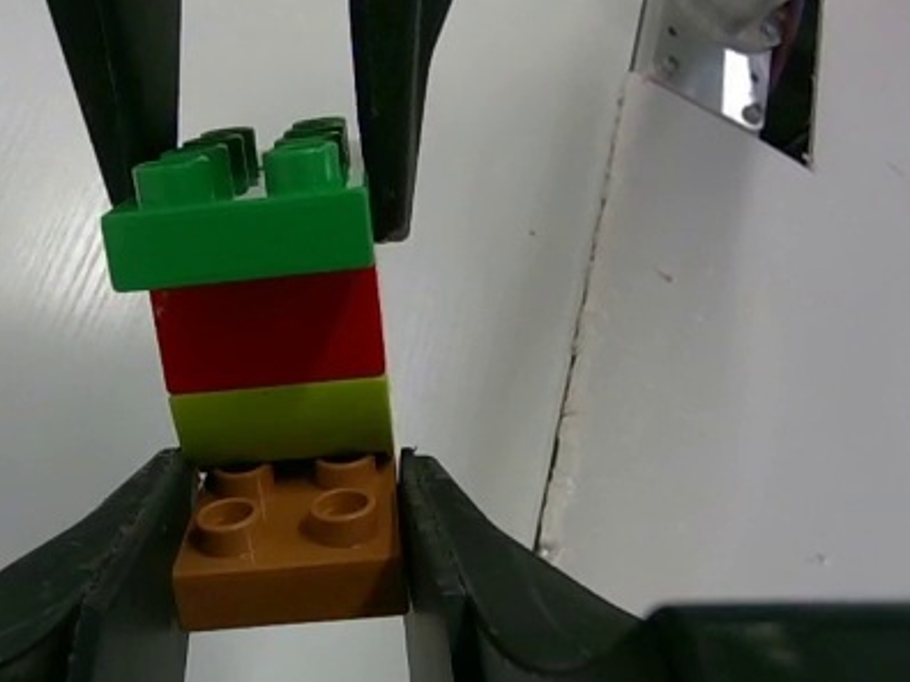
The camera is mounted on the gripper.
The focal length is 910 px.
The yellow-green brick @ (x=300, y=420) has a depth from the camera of 5 in.
